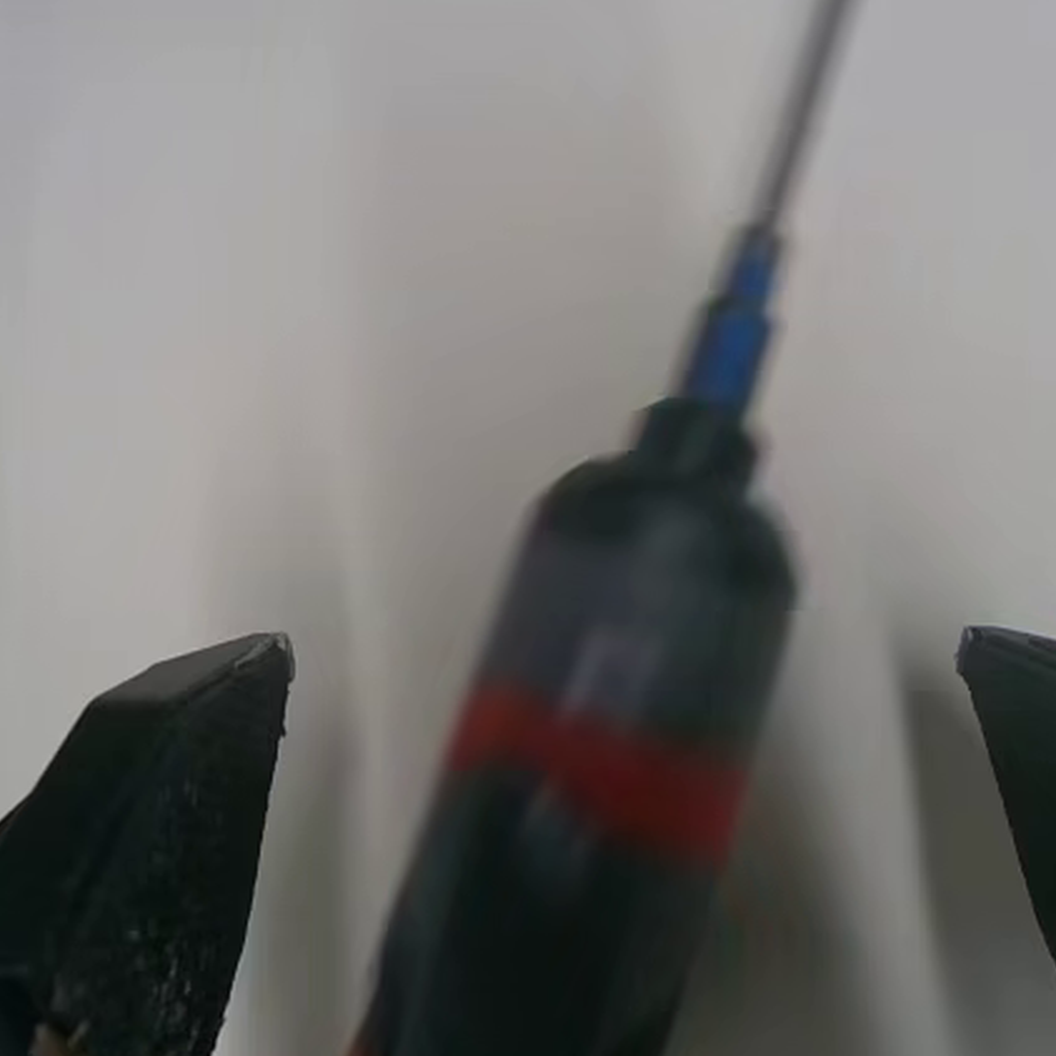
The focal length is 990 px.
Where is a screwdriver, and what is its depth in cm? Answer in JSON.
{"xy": [551, 909], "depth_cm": 8.8}
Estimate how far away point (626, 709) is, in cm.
9.4
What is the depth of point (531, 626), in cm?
9.9
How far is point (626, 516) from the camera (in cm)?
9.9
